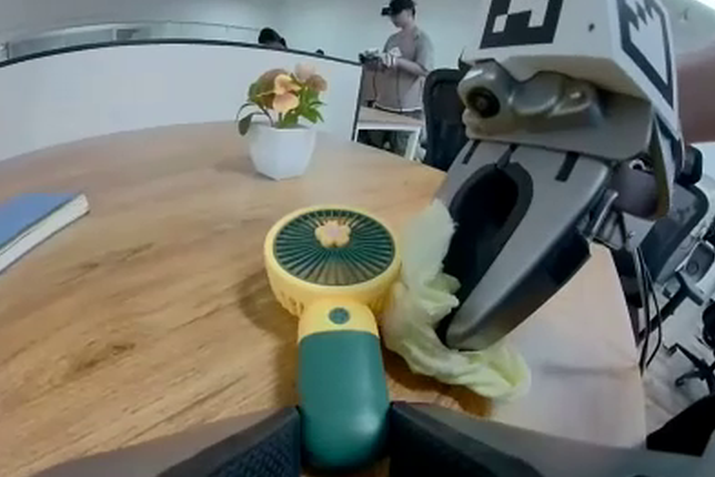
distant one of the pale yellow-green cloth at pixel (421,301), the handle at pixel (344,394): the pale yellow-green cloth
